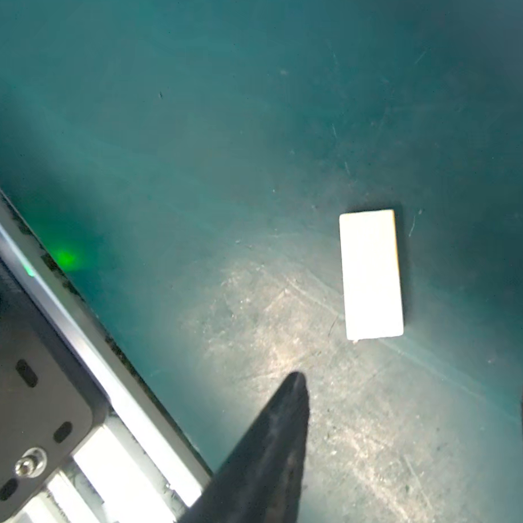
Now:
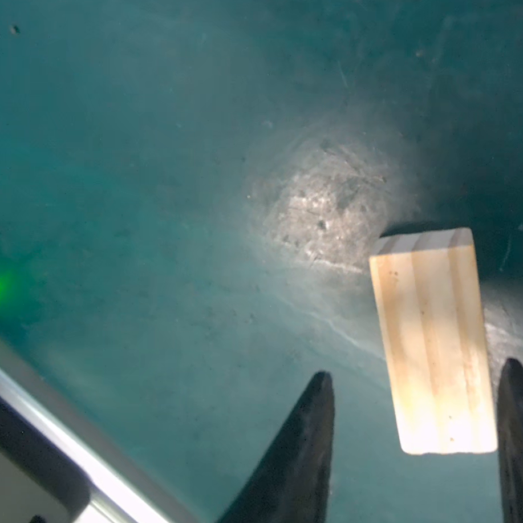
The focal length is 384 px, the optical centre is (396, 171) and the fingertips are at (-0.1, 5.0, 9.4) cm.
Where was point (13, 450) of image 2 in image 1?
[64, 365]
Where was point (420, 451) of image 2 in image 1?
[357, 338]
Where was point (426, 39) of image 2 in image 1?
[376, 117]
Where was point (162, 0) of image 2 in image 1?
[244, 90]
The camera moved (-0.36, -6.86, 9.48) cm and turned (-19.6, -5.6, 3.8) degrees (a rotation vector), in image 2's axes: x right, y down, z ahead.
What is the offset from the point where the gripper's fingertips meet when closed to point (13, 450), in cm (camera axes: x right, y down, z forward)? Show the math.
In image 1: (64, 365)
Lens distortion: small
With the camera's turn undone = (64, 365) rotated by (19.6, 5.6, -3.8) degrees = (161, 228)
Parallax in y = 228 − 450 = -222 px
Pixels from centre = 228 − 171 = 57 px
Depth = (focal length × move down − pixels from centre × move ahead) ÷ parallax = (384 × (-6.86) − 57 × 9.48) ÷ (-222) = (-2634.24 − 540.36) ÷ (-222) = -3174.6 ÷ (-222) = 14.3 cm
Right of the camera ≈ -14.3 cm
Down from the camera ≈ 9.8 cm
From the fingertips = (right, down, depth) − fingertips = (-14.3, 9.8, 14.3) − (-0.1, 5.0, 9.4) = (-14.2, 4.8, 4.9) cm
If I closed now, would that point be between the fingertips? no
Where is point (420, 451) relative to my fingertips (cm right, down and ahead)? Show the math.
In image 1: (357, 338)
Lens distortion: small
With the camera's turn undone = (357, 338) rotated by (19.6, 5.6, -3.8) degrees = (403, 198)
Parallax in y = 198 − 451 = -253 px
Pixels from centre = 198 − 171 = 27 px
Depth = (focal length × move down − pixels from centre × move ahead) ÷ parallax = (384 × (-6.86) − 27 × 9.48) ÷ (-253) = (-2634.24 − 255.96) ÷ (-253) = -2890.2 ÷ (-253) = 11.4 cm
Right of the camera ≈ 0.7 cm
Down from the camera ≈ 7.8 cm
From the fingertips = (right, down, depth) − fingertips = (0.7, 7.8, 11.4) − (-0.1, 5.0, 9.4) = (0.8, 2.8, 2.0) cm
If I closed now, would that point be between the fingertips? no
